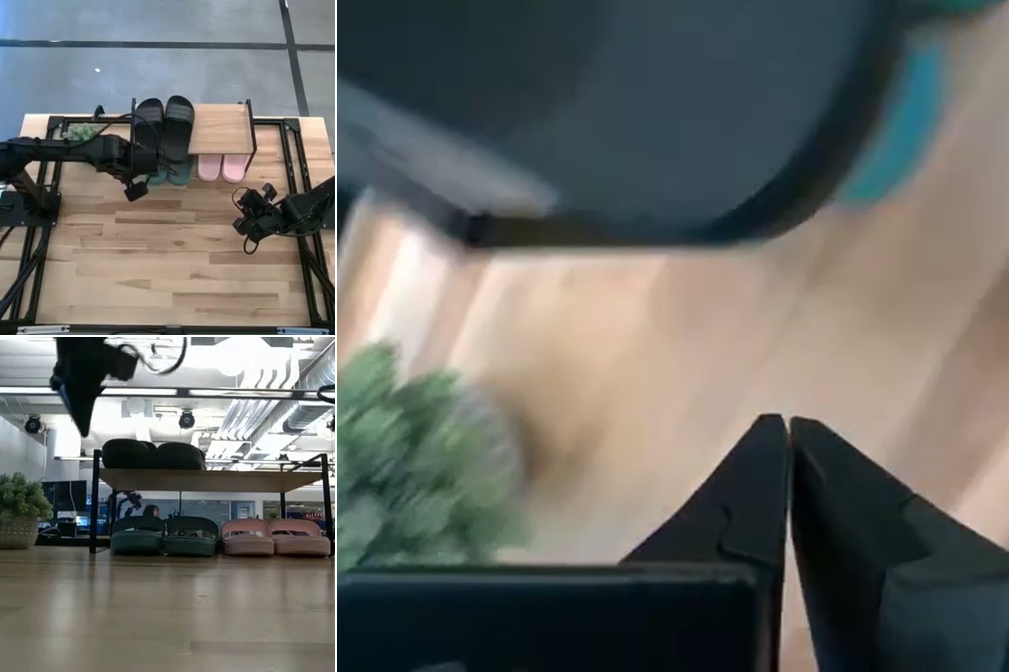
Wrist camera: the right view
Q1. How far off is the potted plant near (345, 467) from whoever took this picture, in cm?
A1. The potted plant near (345, 467) sits about 22.7 centimeters away.

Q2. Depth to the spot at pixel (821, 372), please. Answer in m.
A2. 0.286 meters or so.

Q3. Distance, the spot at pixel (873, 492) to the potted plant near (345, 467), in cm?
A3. About 21.1 centimeters apart.

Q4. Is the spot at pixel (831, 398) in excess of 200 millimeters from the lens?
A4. yes

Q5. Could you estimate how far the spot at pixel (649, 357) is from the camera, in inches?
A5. Somewhere near 12.6 inches.

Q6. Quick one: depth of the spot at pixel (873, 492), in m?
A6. 0.072 meters.

